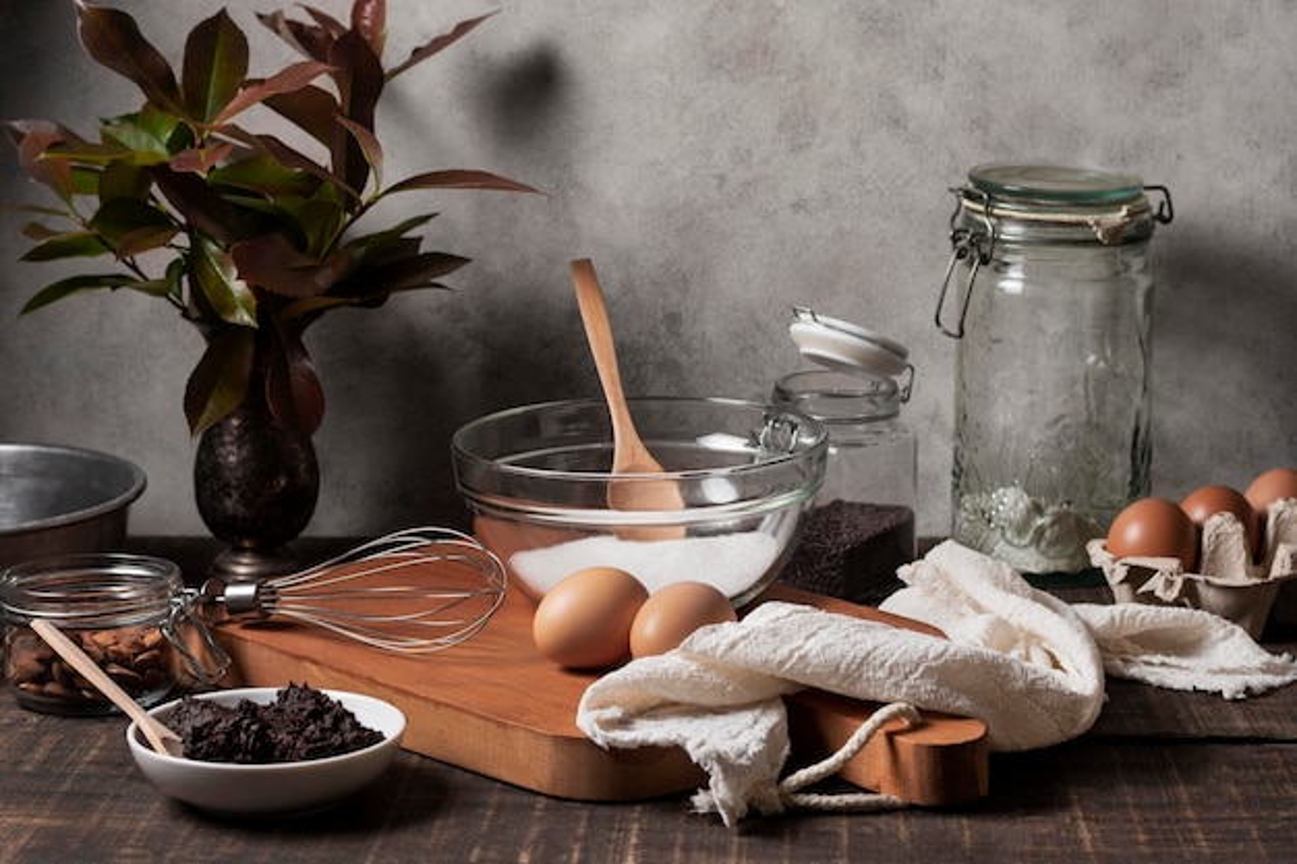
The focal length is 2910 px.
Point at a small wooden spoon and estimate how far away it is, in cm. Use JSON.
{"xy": [620, 415], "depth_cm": 170.1}
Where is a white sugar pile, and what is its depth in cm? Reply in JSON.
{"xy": [655, 560], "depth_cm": 159.4}
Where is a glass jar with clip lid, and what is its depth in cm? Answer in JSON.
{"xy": [1049, 359], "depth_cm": 178.3}
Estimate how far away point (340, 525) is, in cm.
189.4
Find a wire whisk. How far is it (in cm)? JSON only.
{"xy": [378, 591], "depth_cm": 163.6}
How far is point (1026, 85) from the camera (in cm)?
179.7
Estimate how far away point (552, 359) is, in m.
1.860
